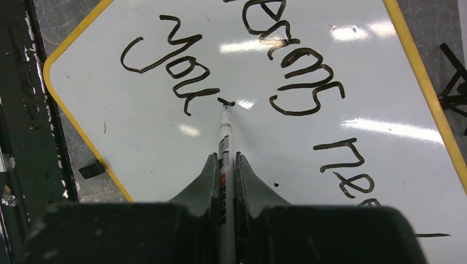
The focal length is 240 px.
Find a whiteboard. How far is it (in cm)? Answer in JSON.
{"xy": [153, 143], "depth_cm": 22.3}
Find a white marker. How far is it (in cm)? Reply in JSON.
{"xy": [226, 145], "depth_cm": 14.8}
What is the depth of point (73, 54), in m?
0.212
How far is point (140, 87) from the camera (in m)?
0.206
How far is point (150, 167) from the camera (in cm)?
23.4
